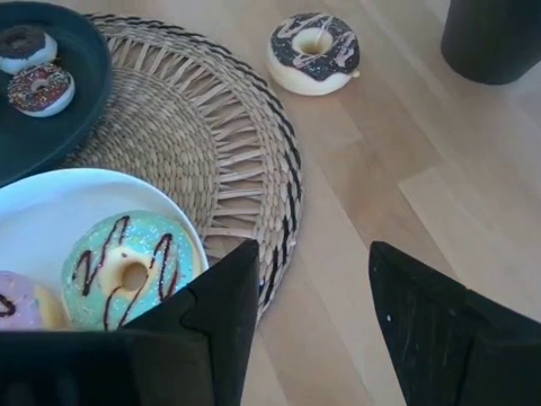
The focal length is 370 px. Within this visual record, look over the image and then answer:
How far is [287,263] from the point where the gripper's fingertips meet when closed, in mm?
145

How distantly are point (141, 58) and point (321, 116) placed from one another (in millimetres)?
176

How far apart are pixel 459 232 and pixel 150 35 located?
0.325 metres

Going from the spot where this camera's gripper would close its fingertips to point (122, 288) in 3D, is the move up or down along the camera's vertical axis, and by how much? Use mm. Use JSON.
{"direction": "down", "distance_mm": 31}

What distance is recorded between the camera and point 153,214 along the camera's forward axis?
0.762ft

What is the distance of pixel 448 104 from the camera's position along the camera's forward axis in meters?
0.310

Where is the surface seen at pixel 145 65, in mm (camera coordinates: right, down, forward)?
(-114, -125, 336)

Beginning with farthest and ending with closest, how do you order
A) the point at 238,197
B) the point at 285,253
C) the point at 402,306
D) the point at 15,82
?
the point at 15,82 → the point at 238,197 → the point at 285,253 → the point at 402,306

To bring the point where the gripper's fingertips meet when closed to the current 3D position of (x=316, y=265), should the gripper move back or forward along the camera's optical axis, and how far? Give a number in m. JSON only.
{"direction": "forward", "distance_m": 0.145}

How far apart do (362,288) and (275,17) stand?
0.275 m

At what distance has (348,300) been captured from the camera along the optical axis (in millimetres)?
243

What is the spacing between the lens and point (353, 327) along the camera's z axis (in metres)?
0.236

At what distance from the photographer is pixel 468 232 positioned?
0.854ft

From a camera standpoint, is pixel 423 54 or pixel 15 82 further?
pixel 423 54

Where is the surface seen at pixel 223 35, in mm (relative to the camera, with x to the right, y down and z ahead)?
(-45, -162, 353)

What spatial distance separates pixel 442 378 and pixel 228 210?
0.215 m

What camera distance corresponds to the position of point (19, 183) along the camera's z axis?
0.255 metres

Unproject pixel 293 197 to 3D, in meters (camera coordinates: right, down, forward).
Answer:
(0.017, -0.004, 0.272)

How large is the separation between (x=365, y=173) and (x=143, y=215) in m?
0.166

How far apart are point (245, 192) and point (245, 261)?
188 millimetres

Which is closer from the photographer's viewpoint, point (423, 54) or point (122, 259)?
point (122, 259)

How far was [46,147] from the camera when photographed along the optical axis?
0.944ft

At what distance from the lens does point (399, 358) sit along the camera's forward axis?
0.280ft

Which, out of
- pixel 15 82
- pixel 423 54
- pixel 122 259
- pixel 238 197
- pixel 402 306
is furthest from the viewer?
pixel 423 54

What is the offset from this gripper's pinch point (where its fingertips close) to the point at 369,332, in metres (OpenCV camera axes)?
(0.050, 0.066, 0.126)

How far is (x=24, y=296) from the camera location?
0.698ft

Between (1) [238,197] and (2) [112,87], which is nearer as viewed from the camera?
(1) [238,197]
